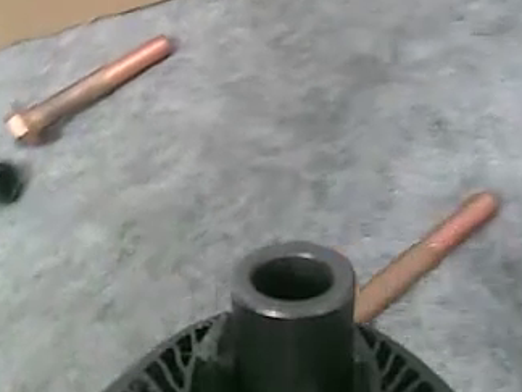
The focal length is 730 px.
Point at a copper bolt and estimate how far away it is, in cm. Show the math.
Position in the image: (28, 123)
Edge pixels: (12, 135), (172, 50)
Apparent span = √((172 - 12)² + (135 - 50)²) = 181 px
Physical span ≈ 7.2 cm
Distance from the camera = focal length · physical span / apparent span = 730 · 7.2 / 181 = 29.0 cm
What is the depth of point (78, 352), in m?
0.256
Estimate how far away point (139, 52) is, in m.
0.299
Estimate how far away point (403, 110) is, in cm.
26.7
